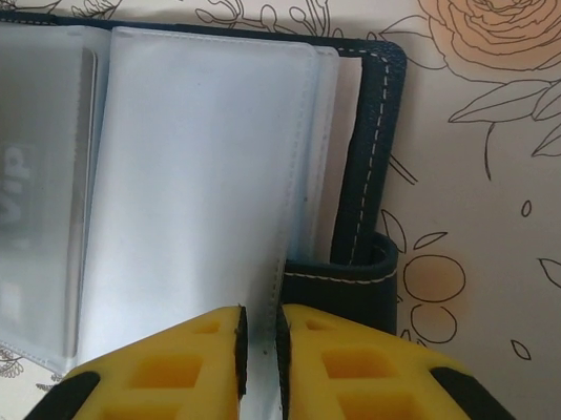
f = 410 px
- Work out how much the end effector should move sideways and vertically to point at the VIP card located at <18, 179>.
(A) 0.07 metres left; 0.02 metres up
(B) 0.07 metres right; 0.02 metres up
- (A)
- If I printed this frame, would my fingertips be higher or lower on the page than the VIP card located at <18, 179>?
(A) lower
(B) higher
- (A)
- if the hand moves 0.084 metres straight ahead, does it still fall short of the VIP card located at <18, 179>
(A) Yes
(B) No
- (B)
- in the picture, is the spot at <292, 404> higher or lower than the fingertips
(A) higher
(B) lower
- (B)
